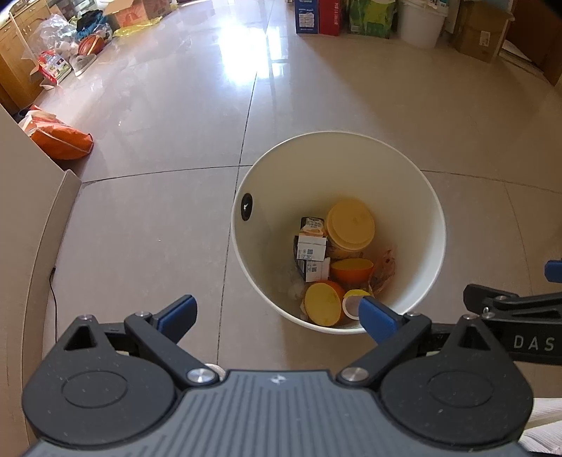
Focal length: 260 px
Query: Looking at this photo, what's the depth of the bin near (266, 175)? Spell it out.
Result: Three hundred thirty-seven millimetres.
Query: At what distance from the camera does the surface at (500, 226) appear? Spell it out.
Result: Five hundred thirty-six millimetres.
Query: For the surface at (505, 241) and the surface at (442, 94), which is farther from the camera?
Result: The surface at (442, 94).
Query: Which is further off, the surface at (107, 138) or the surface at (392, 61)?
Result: The surface at (392, 61).
